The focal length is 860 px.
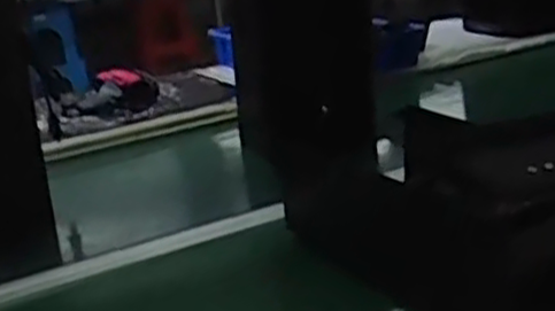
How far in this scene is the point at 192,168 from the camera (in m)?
1.489

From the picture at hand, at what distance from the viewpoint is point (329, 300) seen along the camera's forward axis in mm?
892

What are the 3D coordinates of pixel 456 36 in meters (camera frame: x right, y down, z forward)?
(0.439, -0.293, 2.121)

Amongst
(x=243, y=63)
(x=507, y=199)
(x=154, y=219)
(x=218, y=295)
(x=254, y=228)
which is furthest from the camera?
(x=154, y=219)

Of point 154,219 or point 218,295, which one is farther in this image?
point 154,219

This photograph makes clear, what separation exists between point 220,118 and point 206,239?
18.55 inches

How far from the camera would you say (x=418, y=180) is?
0.835 m

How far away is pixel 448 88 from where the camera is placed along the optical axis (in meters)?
1.631

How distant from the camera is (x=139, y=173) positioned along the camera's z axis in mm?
1463

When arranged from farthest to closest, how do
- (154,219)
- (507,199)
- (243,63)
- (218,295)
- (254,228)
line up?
1. (154,219)
2. (243,63)
3. (254,228)
4. (218,295)
5. (507,199)

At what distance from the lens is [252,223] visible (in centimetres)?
104.0

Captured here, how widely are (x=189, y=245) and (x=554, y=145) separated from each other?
1.361 ft

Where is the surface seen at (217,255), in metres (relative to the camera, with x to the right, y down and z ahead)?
(-0.067, 0.112, 0.959)

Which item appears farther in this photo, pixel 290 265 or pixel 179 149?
pixel 179 149

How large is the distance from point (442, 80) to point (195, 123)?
49.6 cm

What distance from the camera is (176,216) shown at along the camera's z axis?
4.931ft

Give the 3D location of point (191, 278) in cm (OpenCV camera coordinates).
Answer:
(-9.1, 12.9, 90.2)

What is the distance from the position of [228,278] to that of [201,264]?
1.59 inches

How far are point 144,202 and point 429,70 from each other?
613 mm

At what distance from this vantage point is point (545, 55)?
1.935 metres

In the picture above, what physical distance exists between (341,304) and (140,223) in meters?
0.669

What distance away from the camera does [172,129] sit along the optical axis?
1.449m

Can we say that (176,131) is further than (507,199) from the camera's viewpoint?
Yes
